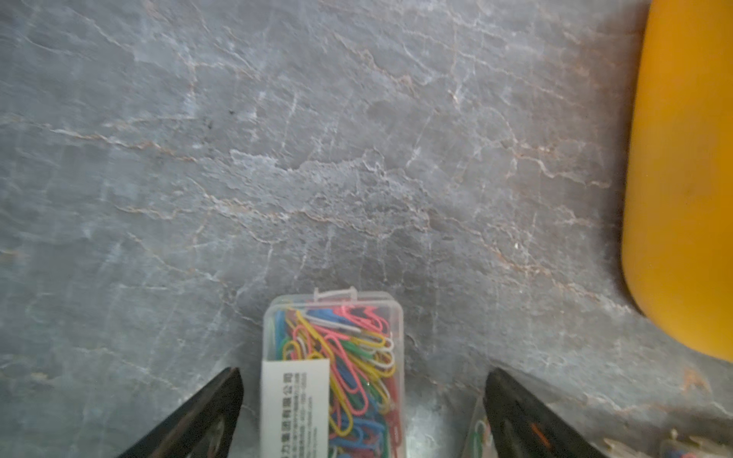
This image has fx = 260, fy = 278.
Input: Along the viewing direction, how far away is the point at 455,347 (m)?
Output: Around 0.120 m.
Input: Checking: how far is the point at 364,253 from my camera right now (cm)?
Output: Around 11.9 cm.
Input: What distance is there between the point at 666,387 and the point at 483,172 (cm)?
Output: Around 14.5 cm.
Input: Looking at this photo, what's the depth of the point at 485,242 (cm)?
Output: Around 12.9 cm.
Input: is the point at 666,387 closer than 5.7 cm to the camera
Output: No.
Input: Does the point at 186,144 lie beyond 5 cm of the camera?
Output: Yes.
